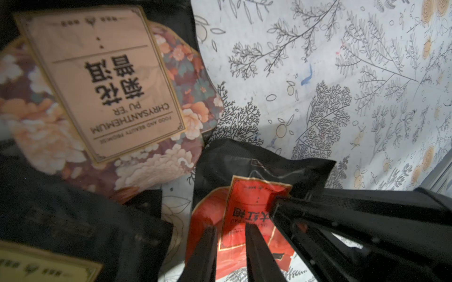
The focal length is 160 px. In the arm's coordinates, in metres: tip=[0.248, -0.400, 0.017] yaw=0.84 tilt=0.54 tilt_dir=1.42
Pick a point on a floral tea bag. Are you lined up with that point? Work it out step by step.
Floral tea bag: at (102, 80)
Spot straight below the gripper: (228, 231)
Gap right in the picture ≈ -0.051 m
Gap up in the picture ≈ 0.076 m
Picture right, in the arm's axes = (cos(yaw), sin(yaw)) = (cos(0.84), sin(0.84)) = (0.667, 0.745)
Picture up, in the arm's axes = (-sin(yaw), cos(yaw)) = (-0.745, 0.667)
Move = gap right · picture right + gap up · picture up = -0.051 · (0.667, 0.745) + 0.076 · (-0.745, 0.667) = (-0.091, 0.013) m
Target = tip + move = (0.248, -0.400) + (-0.091, 0.013) = (0.157, -0.387) m
Distance to move = √((-0.091)² + 0.013²) = 0.092 m
Lined up (within 0.02 m)? 0.092 ≥ 0.02, so no
